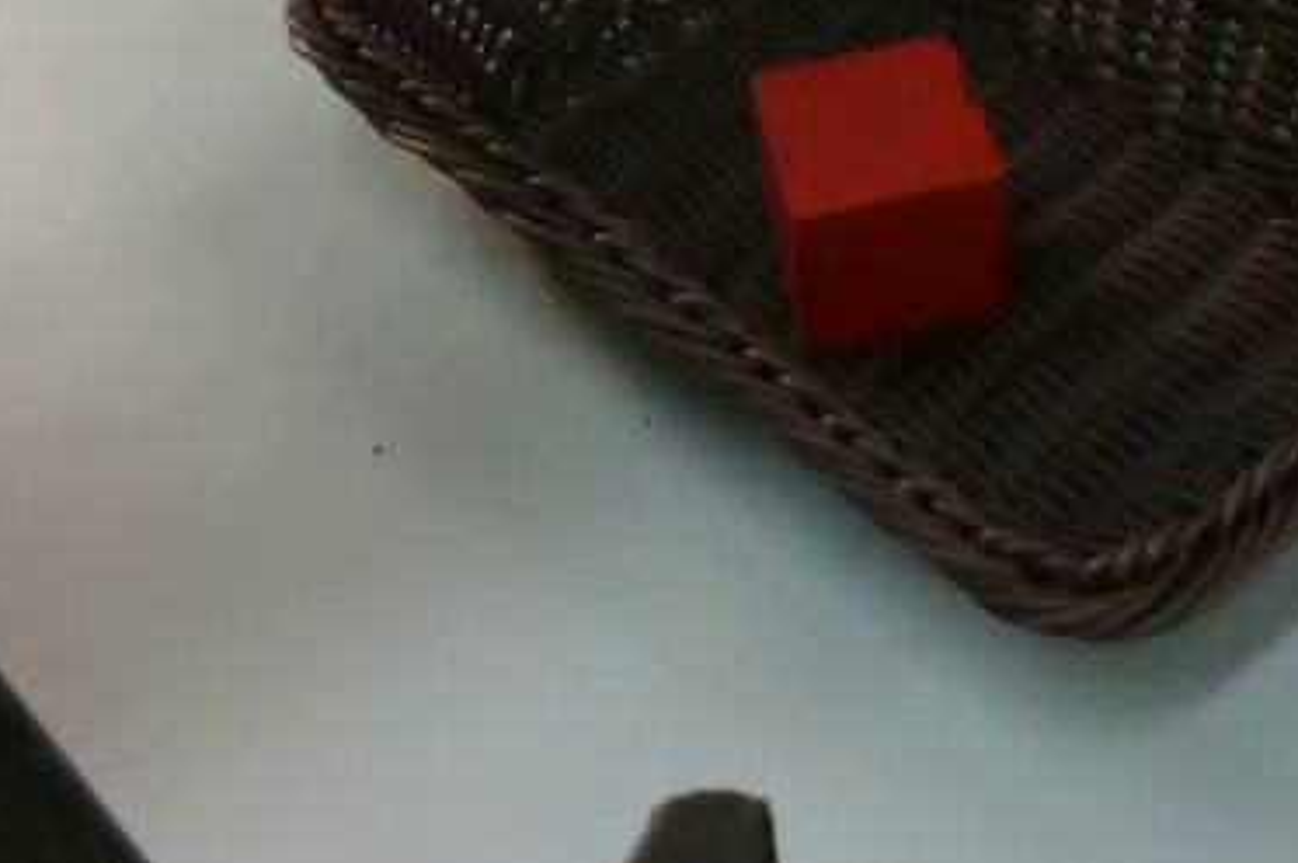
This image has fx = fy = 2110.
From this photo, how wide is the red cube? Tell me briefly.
The real width of the red cube is roughly 52mm.

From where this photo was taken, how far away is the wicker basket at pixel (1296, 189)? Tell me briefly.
The wicker basket at pixel (1296, 189) appears at a camera distance of 533mm.

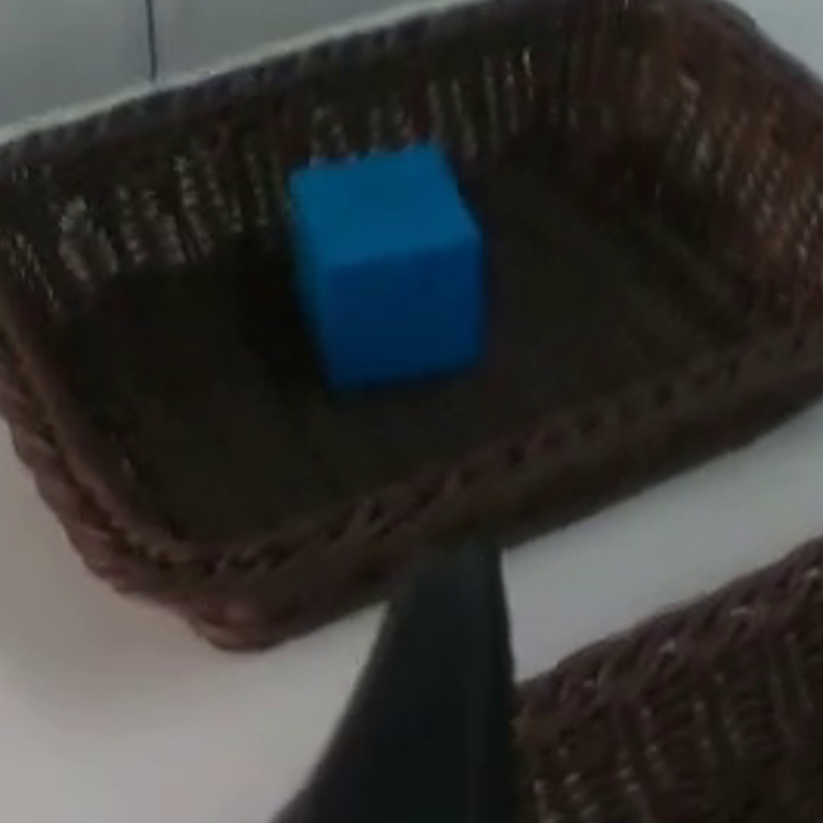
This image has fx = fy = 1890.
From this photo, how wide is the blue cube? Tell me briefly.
The real width of the blue cube is roughly 57mm.

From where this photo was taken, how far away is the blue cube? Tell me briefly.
The blue cube appears at a camera distance of 571mm.

